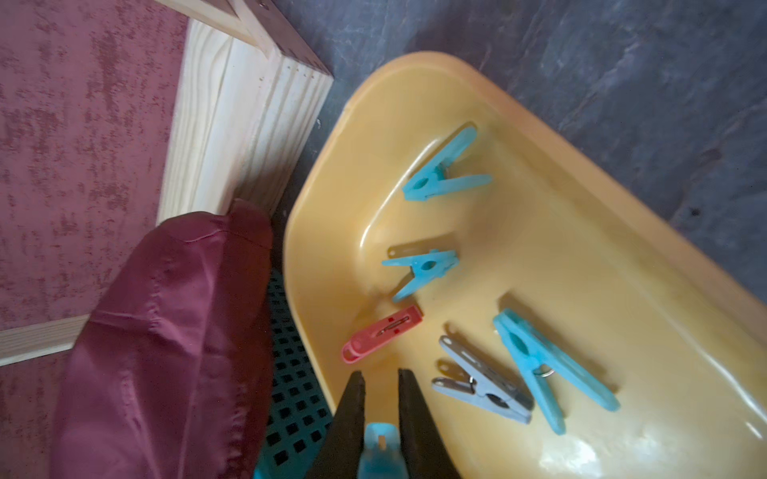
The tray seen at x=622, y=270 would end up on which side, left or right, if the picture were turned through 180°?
left

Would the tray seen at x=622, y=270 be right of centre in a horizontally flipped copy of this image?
no

